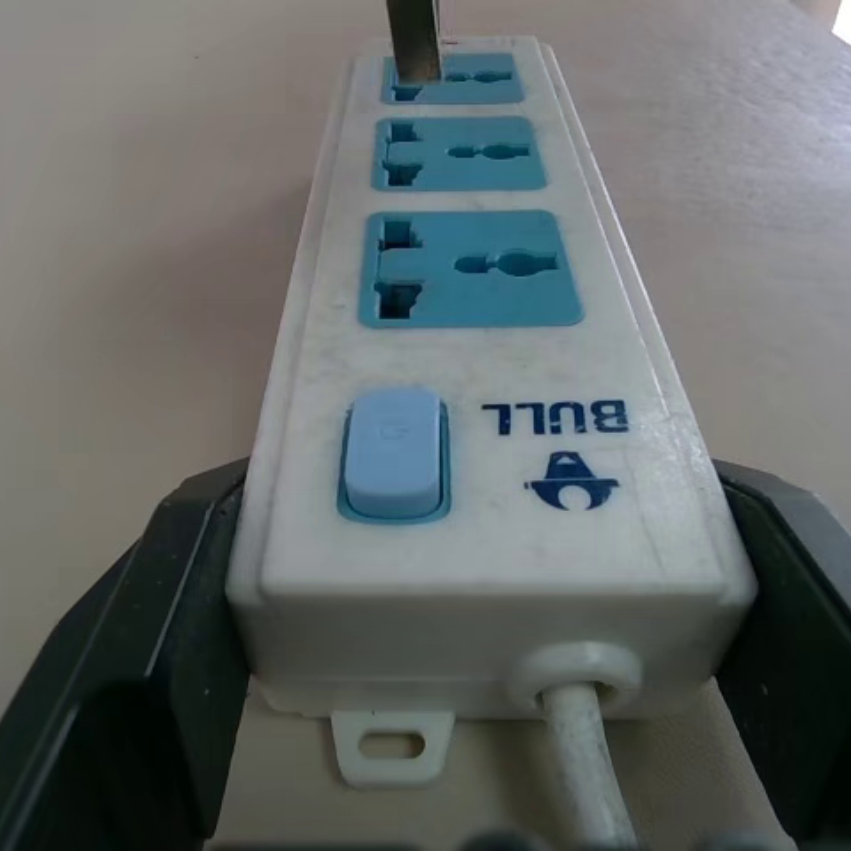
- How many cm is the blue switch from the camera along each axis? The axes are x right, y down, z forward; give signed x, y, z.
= (-0.1, 0.3, 8.2)
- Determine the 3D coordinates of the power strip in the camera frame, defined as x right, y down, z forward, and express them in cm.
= (1.0, 1.0, 7.8)
